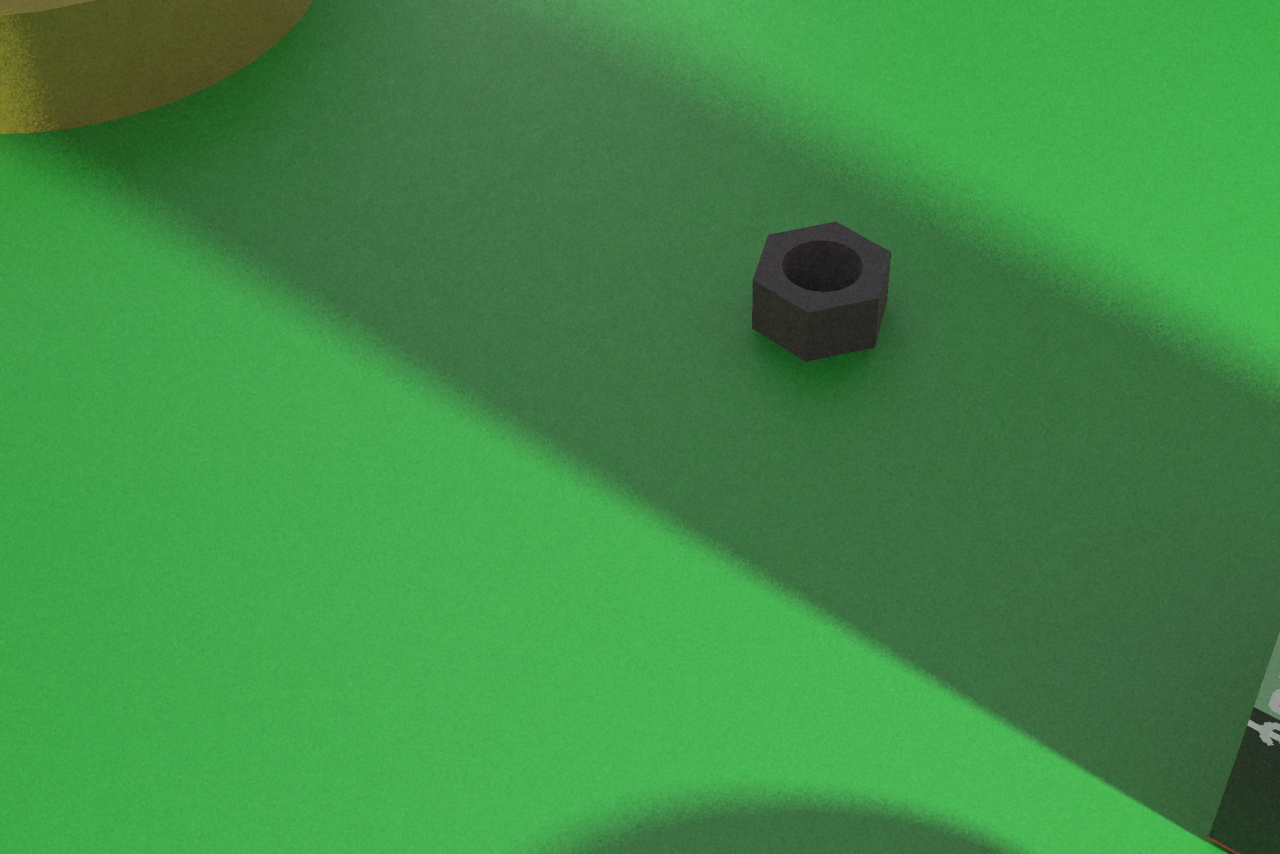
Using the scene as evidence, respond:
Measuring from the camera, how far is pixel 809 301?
0.267 metres

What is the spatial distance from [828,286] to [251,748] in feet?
0.381

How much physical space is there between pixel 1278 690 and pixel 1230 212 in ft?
0.417

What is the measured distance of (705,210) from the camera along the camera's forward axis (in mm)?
300

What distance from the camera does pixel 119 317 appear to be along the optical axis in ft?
0.935

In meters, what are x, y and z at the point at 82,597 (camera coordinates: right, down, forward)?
(-0.076, 0.023, 0.244)

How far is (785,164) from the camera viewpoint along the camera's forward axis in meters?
0.308

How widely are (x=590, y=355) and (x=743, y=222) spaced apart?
0.040 meters

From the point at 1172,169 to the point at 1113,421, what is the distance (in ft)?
0.209

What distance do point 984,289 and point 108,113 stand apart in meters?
0.159

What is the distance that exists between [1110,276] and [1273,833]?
0.352ft

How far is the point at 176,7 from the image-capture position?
317mm

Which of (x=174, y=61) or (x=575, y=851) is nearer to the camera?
(x=575, y=851)

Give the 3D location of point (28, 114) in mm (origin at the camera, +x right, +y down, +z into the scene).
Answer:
(-109, -56, 319)

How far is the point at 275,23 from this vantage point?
1.108ft

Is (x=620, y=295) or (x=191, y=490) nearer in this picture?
(x=191, y=490)

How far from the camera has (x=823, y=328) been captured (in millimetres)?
268

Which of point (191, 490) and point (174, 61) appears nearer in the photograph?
point (191, 490)

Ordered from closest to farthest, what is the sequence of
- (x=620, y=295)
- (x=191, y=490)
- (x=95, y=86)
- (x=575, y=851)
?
(x=575, y=851), (x=191, y=490), (x=620, y=295), (x=95, y=86)

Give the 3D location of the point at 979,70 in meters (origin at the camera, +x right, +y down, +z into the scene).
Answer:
(0.062, -0.065, 0.326)

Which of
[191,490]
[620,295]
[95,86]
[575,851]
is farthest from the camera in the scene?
[95,86]

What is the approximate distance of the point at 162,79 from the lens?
1.061 feet

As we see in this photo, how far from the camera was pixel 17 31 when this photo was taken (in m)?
0.308
